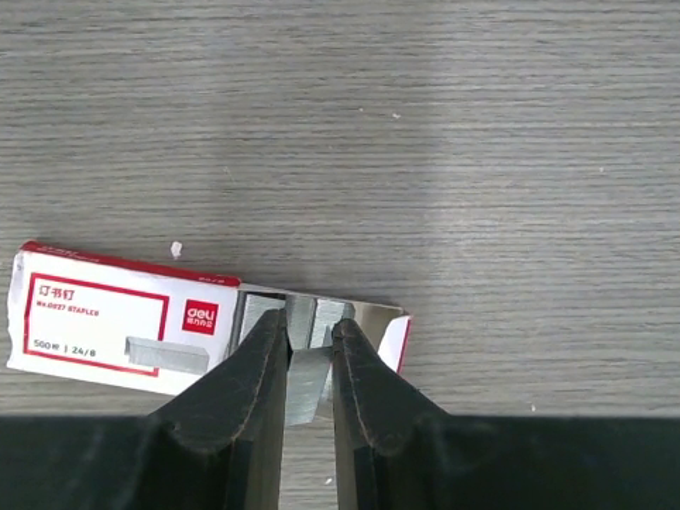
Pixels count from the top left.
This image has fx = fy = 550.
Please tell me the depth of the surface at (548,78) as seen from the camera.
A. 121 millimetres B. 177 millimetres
B
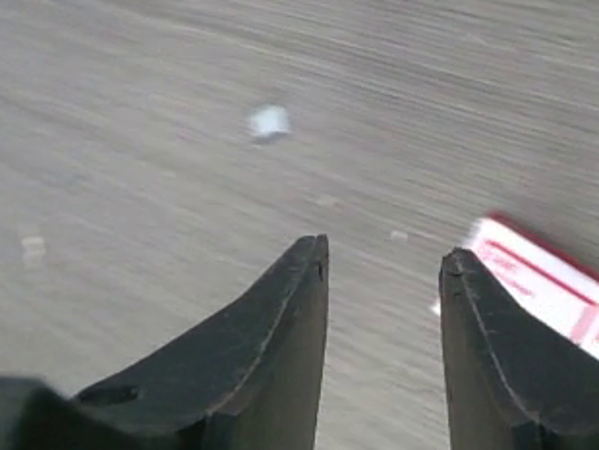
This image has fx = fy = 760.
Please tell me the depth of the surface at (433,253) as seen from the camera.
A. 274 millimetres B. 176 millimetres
A
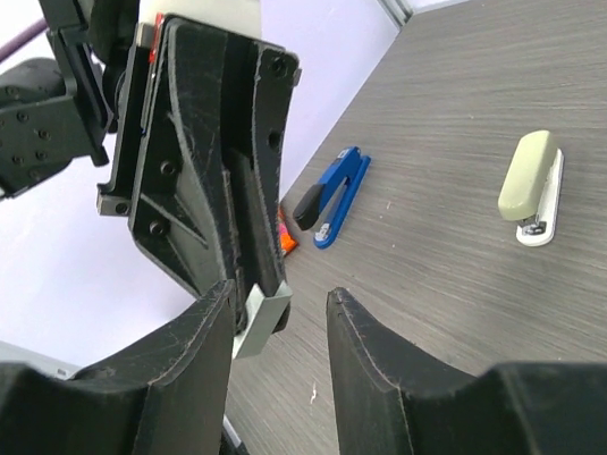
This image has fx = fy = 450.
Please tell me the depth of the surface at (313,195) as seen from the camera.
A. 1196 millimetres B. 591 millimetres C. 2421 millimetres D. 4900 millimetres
B
